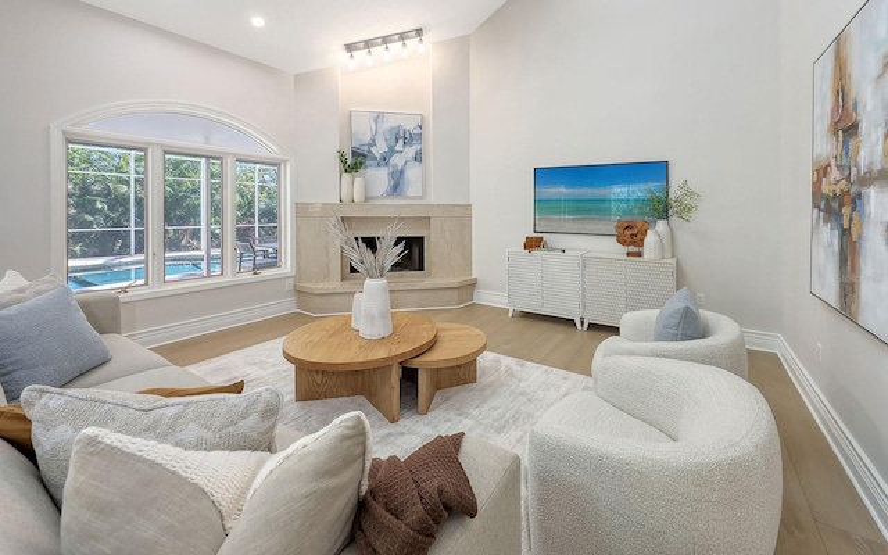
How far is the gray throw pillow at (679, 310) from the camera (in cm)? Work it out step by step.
Opposite edges: (684, 286), (684, 341)
Physical span ≈ 26.6 cm
Apparent span = 341 - 286 = 55 px
Focal length ≈ 420 px
Distance = focal length × physical span / apparent span = 420 × 26.6 / 55 = 203.1 cm
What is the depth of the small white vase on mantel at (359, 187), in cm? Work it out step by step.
Opposite edges: (359, 175), (359, 202)
Physical span ≈ 35.4 cm
Apparent span = 202 - 175 = 27 px
Distance = focal length × physical span / apparent span = 420 × 35.4 / 27 = 550.7 cm
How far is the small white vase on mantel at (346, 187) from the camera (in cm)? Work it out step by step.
Opposite edges: (347, 173), (346, 202)
Physical span ≈ 38.4 cm
Apparent span = √((347 - 346)² + (202 - 173)²) = 29 px
Distance = focal length × physical span / apparent span = 420 × 38.4 / 29 = 556.1 cm
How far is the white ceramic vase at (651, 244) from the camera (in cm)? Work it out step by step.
Opposite edges: (652, 228), (652, 260)
Physical span ≈ 30.7 cm
Apparent span = 260 - 228 = 32 px
Distance = focal length × physical span / apparent span = 420 × 30.7 / 32 = 402.9 cm
